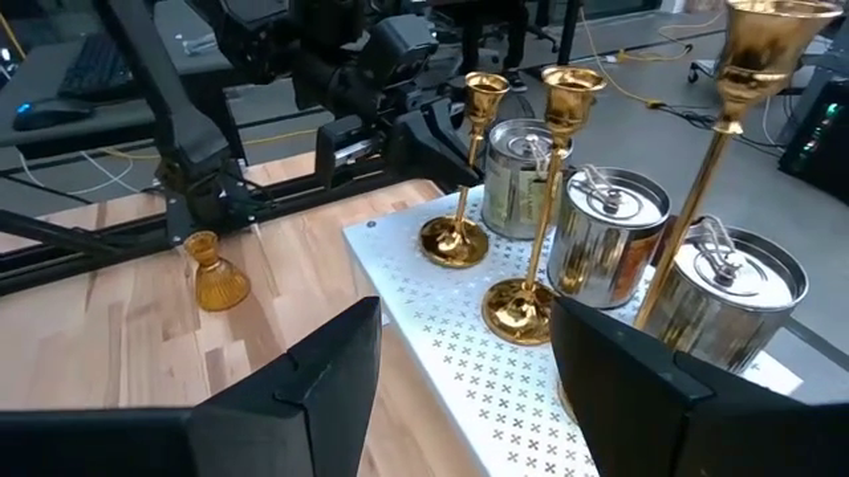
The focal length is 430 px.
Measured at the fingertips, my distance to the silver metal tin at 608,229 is 23cm.
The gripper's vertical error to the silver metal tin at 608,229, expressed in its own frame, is 5cm down.
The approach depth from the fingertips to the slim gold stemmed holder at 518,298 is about 20cm.
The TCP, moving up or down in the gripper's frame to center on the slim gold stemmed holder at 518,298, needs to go 11cm down.
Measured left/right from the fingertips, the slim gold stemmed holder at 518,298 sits 5cm right.
